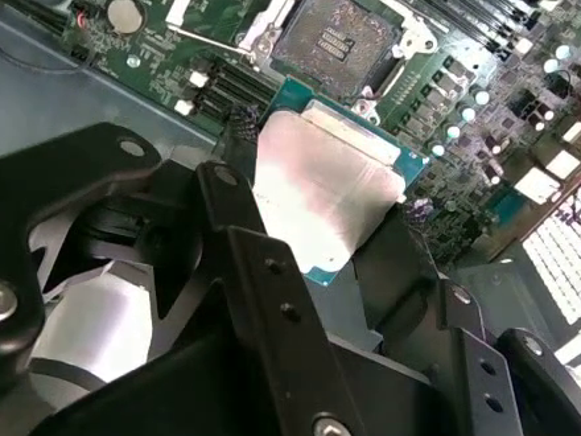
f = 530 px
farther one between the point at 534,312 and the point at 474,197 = The point at 474,197
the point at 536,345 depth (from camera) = 4 in
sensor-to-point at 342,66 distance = 12 in
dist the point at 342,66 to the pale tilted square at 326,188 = 8 in
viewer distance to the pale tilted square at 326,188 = 6 in
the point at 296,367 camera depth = 3 in
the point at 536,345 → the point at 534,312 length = 8 in
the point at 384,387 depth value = 3 in
